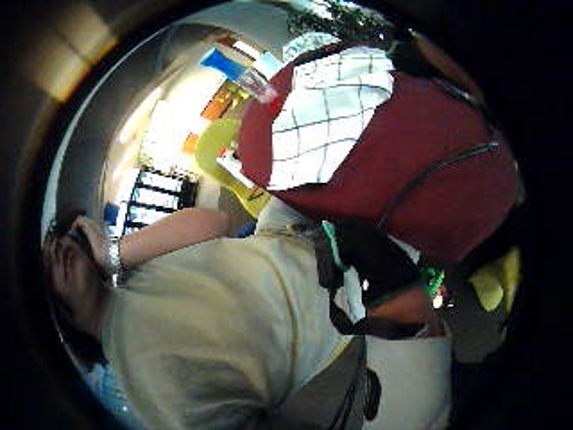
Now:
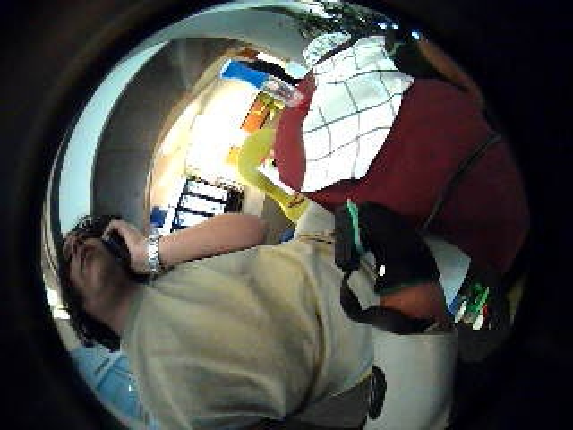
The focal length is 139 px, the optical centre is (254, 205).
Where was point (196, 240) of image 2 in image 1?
[159, 241]
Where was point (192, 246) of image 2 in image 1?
[156, 247]
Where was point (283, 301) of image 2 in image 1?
[256, 295]
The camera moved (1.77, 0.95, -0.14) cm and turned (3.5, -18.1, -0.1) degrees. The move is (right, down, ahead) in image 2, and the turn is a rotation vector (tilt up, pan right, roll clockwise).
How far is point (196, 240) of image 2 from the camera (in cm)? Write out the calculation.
Match in image 1: (159, 241)
Lens distortion: too large to triangulate
Estimated depth ≈ 26.3 cm
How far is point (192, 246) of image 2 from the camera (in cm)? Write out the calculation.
Match in image 1: (156, 247)
Lens distortion: too large to triangulate
Estimated depth ≈ 25.9 cm
